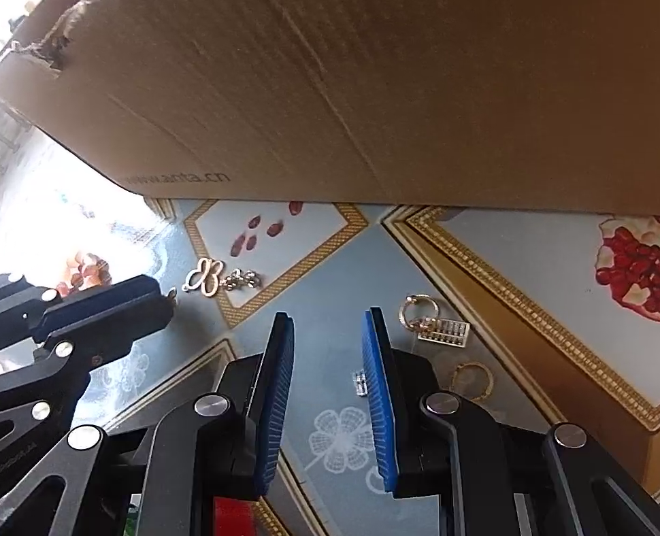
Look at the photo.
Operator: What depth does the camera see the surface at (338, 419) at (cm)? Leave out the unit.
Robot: 14.7
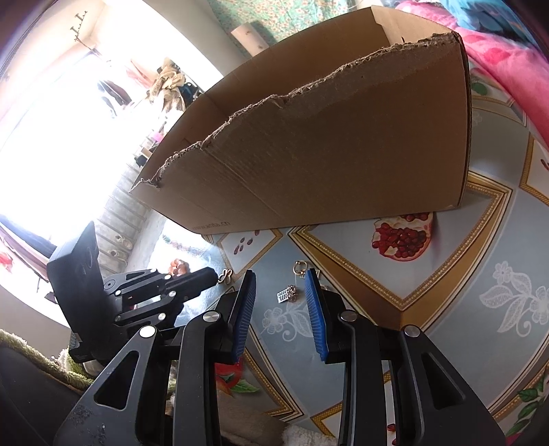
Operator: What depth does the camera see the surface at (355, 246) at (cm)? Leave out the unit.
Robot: 16.8
